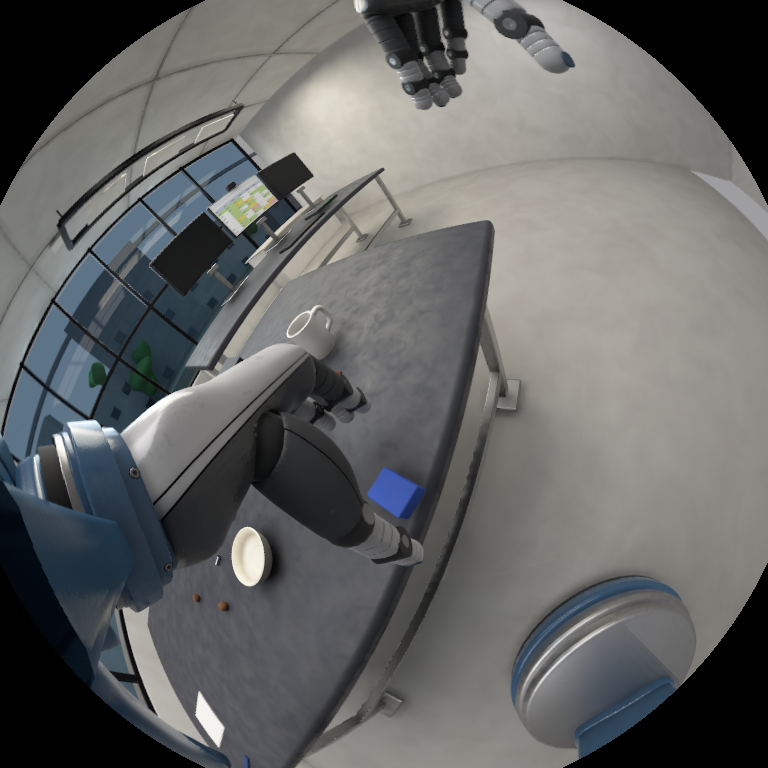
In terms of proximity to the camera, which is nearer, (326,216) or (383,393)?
(383,393)

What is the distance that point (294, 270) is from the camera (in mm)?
3378

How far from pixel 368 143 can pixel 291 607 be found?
481.5cm

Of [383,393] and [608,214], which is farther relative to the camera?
[608,214]

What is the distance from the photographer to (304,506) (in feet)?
0.320

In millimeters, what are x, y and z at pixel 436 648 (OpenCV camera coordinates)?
(198, 999, 576)

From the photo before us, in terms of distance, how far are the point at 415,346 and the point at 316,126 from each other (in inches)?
190.28

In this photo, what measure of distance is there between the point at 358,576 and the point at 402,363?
300mm

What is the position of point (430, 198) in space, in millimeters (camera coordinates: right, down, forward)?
(625, -2491, 2762)

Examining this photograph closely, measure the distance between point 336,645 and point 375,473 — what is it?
244 mm

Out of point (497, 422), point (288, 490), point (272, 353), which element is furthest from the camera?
point (497, 422)

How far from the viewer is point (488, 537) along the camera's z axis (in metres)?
0.761

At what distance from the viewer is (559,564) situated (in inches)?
22.38

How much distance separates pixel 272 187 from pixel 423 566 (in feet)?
9.546

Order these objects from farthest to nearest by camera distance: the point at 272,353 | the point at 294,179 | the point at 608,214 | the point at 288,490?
the point at 294,179, the point at 608,214, the point at 272,353, the point at 288,490

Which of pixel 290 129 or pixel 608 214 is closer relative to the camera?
pixel 608 214

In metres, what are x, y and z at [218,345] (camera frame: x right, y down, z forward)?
(-0.861, -0.200, 1.126)

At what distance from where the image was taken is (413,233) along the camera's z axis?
2324mm

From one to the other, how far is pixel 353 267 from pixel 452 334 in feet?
1.493

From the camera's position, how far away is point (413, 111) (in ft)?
6.840

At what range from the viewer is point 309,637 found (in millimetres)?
209

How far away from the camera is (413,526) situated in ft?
0.817

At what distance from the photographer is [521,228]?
5.048ft
